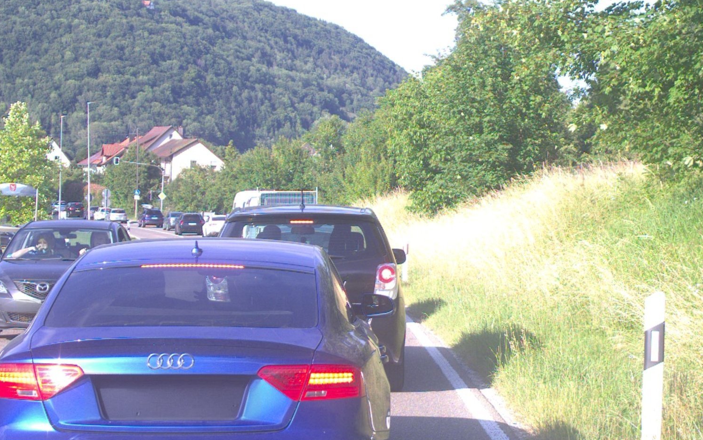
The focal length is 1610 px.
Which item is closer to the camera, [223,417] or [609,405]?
[223,417]

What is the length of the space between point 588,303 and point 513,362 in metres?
6.42

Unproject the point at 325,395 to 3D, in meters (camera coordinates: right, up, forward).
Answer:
(-0.10, -0.71, 6.55)

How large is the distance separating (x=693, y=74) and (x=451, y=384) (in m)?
12.7

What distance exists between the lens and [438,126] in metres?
63.5

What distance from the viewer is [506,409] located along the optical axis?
13.0 metres

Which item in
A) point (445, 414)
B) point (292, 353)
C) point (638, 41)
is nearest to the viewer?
point (292, 353)

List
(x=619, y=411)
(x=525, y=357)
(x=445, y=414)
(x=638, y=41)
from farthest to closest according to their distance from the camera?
(x=638, y=41) > (x=525, y=357) > (x=445, y=414) > (x=619, y=411)

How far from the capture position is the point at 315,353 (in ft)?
21.7

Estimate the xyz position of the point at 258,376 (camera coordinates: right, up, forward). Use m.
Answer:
(-0.37, -0.63, 6.50)

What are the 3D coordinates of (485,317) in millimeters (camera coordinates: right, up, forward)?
(1782, -1288, 21432)

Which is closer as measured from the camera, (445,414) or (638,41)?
(445,414)

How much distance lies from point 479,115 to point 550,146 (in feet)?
13.0

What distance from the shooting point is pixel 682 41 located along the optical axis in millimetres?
23320

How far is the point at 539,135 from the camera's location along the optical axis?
5729 cm

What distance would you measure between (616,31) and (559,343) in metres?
8.60

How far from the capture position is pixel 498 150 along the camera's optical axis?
182ft

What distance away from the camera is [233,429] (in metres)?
6.47

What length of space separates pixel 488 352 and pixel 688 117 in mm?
10036

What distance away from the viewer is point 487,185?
56.9 meters

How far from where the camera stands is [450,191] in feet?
213

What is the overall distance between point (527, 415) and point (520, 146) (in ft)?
144

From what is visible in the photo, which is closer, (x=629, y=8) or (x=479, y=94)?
(x=629, y=8)
